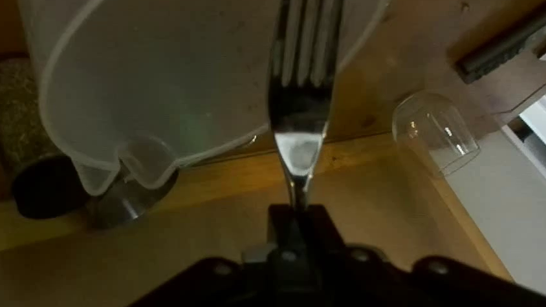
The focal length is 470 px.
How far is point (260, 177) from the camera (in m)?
0.580
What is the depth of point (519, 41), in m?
0.592
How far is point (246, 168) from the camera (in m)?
0.576
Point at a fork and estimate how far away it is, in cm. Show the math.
Pixel: (301, 95)
Endpoints: (269, 78), (333, 86)
Span in pixels = √((333 − 269)² + (86 − 78)²) = 64 px
Real span ≈ 2.0 cm
Depth = focal length × real span ÷ span in pixels = 470 × 2.0 ÷ 64 = 14.7 cm
